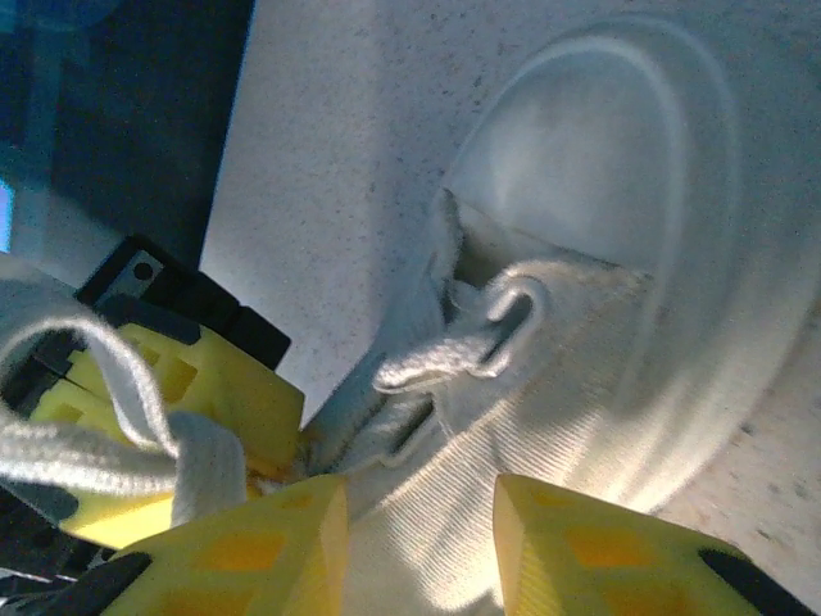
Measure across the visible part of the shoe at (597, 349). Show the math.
True span ≈ 8.5 cm
Endpoints: (421, 253), (737, 426)
Span in the image = √((737 − 421)² + (426 − 253)²) = 360 px
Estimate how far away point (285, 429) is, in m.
0.12
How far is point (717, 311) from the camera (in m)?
0.09
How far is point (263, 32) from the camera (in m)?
0.51
